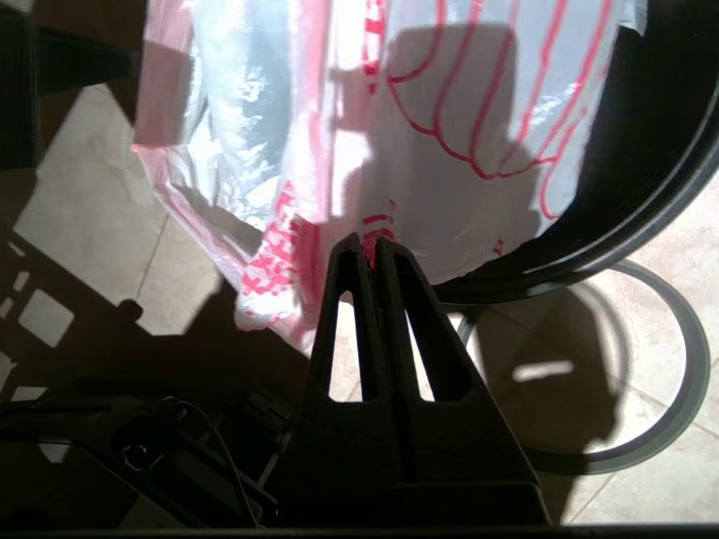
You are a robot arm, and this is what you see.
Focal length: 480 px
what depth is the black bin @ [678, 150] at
26.0 cm.
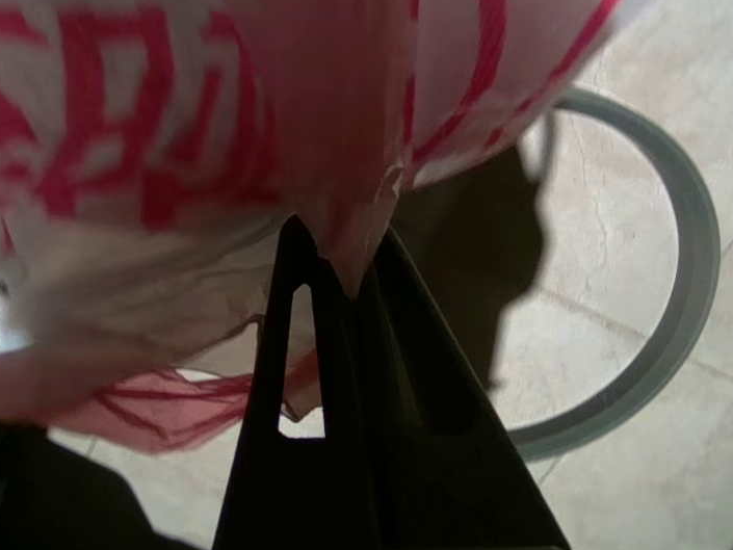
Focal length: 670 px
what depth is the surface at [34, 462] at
44.4 cm.
